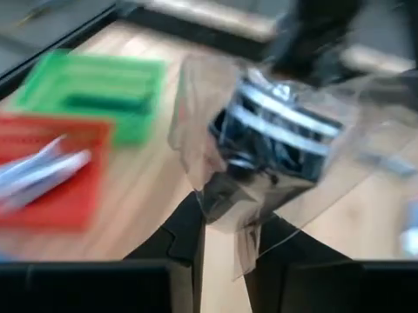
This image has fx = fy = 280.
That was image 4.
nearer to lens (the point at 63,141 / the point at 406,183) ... The point at 63,141.
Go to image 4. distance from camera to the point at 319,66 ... 48.2 cm.
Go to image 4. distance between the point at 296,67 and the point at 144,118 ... 30.0 cm.
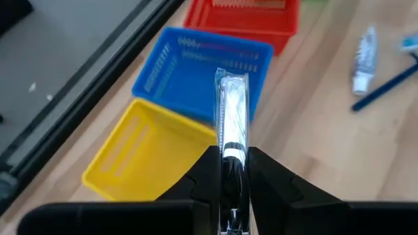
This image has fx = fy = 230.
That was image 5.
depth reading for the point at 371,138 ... 27.4 cm.
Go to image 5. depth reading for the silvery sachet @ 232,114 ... 10.8 cm.
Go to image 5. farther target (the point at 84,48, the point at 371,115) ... The point at 84,48.
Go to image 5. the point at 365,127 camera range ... 28.0 cm.
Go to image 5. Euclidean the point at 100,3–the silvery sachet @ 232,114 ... 207.8 cm.
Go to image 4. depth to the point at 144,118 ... 31.3 cm.
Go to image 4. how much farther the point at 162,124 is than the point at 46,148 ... 9.0 cm.
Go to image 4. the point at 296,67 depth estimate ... 48.6 cm.
